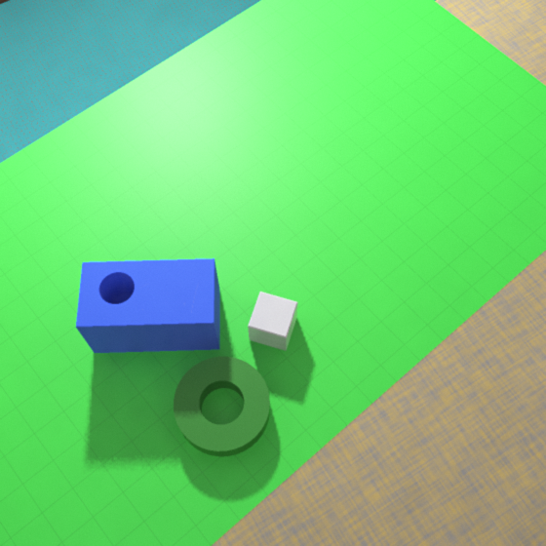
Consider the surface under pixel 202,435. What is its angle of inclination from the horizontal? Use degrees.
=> 0
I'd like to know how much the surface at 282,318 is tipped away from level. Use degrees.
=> 0
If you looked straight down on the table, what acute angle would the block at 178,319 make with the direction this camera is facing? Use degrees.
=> 89
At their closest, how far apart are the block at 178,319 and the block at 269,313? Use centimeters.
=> 2.3
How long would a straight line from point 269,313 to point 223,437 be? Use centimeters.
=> 9.4
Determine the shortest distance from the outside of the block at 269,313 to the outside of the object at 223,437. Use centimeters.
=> 2.2
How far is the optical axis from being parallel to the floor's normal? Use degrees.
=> 26
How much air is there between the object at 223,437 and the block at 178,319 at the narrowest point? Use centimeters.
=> 1.2
